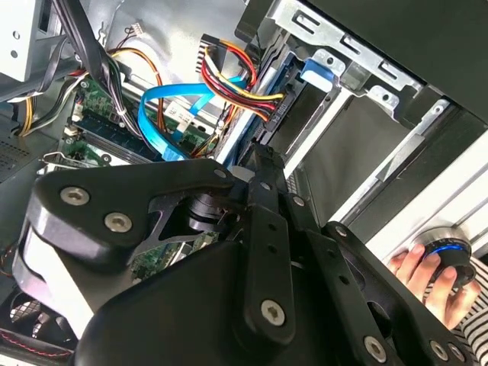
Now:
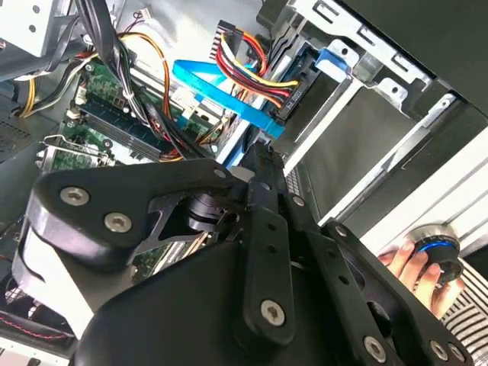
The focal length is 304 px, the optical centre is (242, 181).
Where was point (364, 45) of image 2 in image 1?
[349, 54]
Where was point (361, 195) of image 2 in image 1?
[357, 206]
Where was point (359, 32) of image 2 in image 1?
[342, 41]
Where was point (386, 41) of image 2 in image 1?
[371, 49]
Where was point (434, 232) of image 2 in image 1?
[444, 234]
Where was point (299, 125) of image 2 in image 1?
[288, 137]
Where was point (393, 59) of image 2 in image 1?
[380, 66]
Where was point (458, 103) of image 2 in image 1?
[452, 109]
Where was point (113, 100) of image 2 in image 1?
[109, 115]
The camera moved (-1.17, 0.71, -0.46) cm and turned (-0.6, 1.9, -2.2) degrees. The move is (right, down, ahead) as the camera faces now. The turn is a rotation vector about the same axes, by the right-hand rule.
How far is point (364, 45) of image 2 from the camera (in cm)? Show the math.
In image 1: (349, 54)
Lens distortion: small
Corrected for the turn = (349, 54) rotated by (0.6, -1.9, 2.2) degrees = (343, 56)
Disparity in x = 343 − 364 = -21 px
Pixels from centre = 343 − 242 = 101 px
Depth = (focal length × move right − pixels from centre × move ahead) ÷ disparity = (304 × (-1.17) − 101 × (-0.46)) ÷ (-21) = (-355.68 − (-46.46)) ÷ (-21) = -309.22 ÷ (-21) = 14.7 cm
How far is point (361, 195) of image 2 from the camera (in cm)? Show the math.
In image 1: (357, 206)
Lens distortion: small
Corrected for the turn = (357, 206) rotated by (0.6, -1.9, 2.2) degrees = (345, 207)
Disparity in x = 345 − 361 = -16 px
Pixels from centre = 345 − 242 = 103 px
Depth = (focal length × move right − pixels from centre × move ahead) ÷ disparity = (304 × (-1.17) − 103 × (-0.46)) ÷ (-16) = (-355.68 − (-47.38)) ÷ (-16) = -308.3 ÷ (-16) = 19.3 cm
